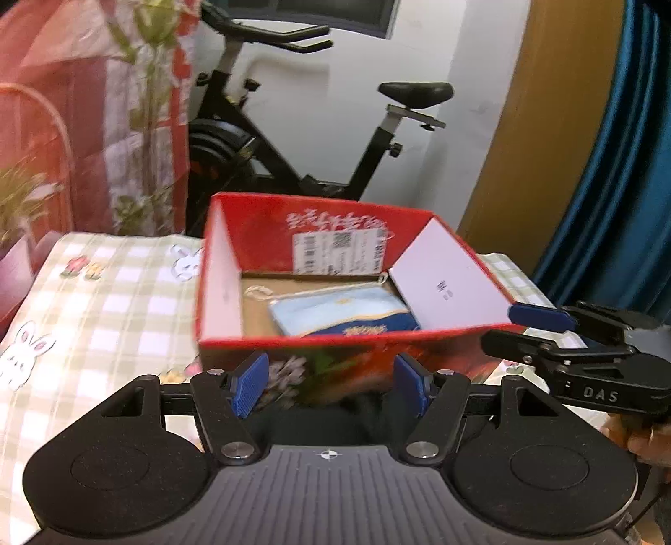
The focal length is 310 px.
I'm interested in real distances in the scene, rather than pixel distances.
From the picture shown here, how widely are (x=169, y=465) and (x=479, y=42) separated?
129.2 centimetres

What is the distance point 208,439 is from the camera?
6.2cm

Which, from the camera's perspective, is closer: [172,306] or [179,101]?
[172,306]

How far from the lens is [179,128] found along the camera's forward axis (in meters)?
0.78

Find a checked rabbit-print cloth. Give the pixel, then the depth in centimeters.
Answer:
(105,302), 33.9 centimeters

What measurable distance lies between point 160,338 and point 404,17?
4.479ft

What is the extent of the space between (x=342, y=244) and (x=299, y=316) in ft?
0.42

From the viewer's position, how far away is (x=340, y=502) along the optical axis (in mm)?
46

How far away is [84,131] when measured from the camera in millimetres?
400

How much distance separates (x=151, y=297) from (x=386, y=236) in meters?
0.34

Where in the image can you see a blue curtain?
(621,146)

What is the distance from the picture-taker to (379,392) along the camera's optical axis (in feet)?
0.87

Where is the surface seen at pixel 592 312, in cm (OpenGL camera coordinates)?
(21.0, -2.4, -18.5)

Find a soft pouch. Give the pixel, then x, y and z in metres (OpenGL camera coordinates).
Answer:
(336, 312), at (0.007, -0.035, -0.365)

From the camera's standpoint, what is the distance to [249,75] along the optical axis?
1.06m

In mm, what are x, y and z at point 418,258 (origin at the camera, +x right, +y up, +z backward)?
(127, 35, -440)

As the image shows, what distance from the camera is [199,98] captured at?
35.17 inches

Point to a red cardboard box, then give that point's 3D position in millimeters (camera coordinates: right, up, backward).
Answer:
[319, 341], at (-7, -38, -204)

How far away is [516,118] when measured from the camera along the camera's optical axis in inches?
23.71

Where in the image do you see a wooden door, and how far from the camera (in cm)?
(545, 125), 59.3 cm

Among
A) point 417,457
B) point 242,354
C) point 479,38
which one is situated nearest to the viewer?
point 417,457

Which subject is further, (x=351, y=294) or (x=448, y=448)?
(x=351, y=294)
